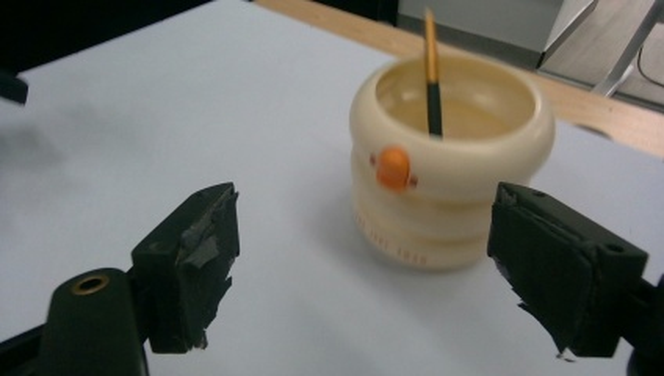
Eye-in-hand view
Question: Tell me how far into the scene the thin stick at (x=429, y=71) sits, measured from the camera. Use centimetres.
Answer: Its depth is about 19.7 cm.

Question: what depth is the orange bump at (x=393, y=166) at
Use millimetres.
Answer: Looks like 154 mm.

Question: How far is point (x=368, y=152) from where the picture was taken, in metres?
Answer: Somewhere near 0.168 m.

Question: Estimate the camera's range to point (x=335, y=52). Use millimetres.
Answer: 411 mm.

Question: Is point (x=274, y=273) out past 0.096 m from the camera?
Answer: yes

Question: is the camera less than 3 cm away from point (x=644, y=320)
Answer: no

